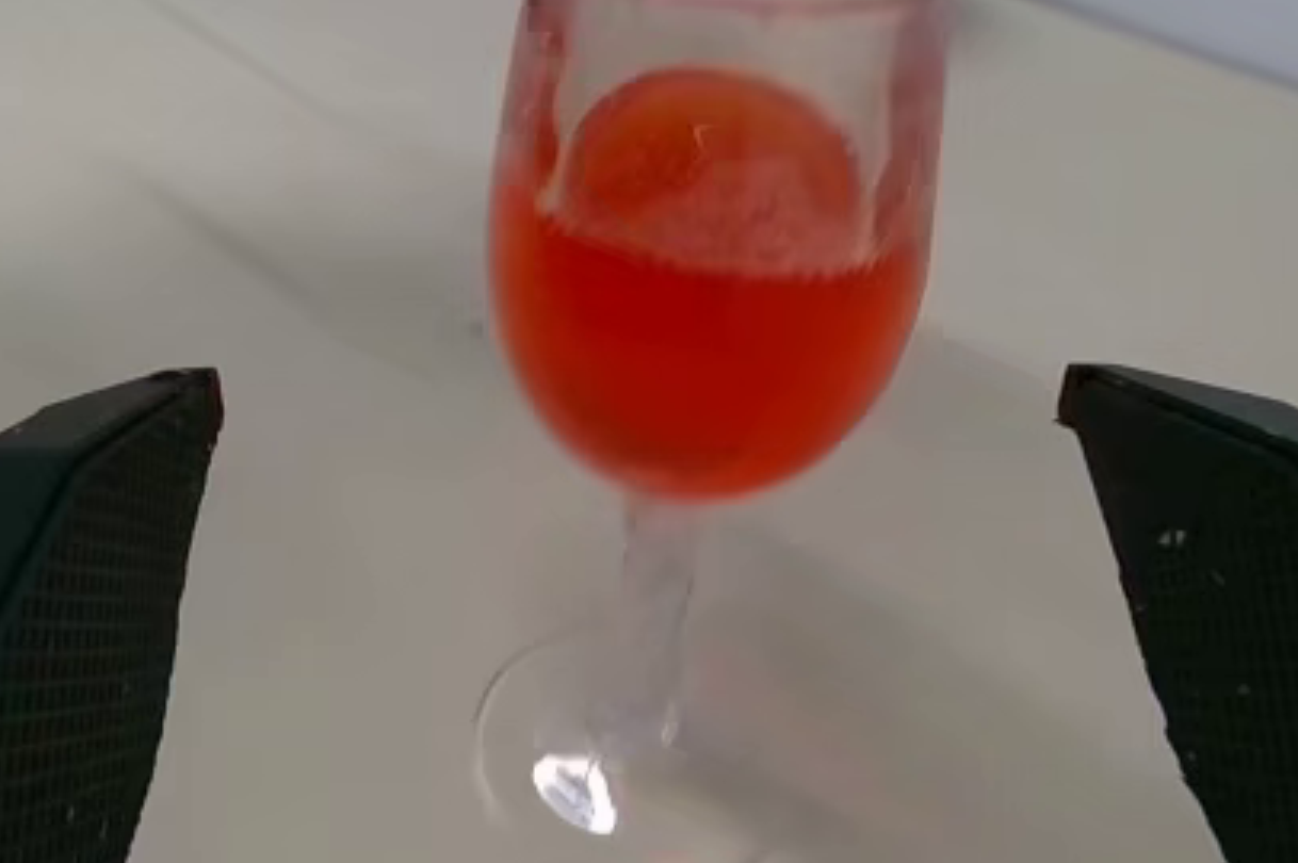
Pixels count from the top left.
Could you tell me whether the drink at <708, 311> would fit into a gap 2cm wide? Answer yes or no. No
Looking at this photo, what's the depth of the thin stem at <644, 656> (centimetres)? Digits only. 24.3
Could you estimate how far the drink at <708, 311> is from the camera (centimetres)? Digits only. 16.7
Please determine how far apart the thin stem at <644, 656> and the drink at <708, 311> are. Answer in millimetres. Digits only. 101
